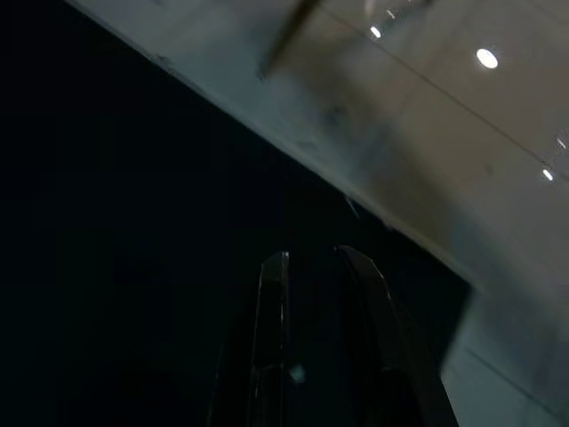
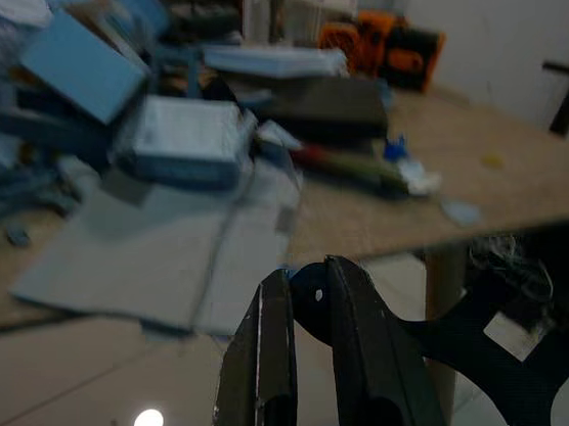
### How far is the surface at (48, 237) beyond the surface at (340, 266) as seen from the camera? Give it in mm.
~180mm.

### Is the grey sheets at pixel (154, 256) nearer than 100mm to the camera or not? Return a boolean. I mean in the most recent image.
False

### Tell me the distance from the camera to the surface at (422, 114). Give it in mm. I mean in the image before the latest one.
~957mm.

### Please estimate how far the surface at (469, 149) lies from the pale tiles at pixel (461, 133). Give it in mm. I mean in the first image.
~49mm.

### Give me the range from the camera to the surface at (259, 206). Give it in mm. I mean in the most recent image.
~337mm.

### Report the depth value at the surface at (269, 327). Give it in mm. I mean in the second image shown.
~79mm.

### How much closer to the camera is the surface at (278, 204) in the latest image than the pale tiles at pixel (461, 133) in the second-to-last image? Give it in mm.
610mm.

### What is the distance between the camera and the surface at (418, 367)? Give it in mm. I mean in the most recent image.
~74mm.

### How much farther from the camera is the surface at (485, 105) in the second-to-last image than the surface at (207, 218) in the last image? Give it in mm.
685mm.

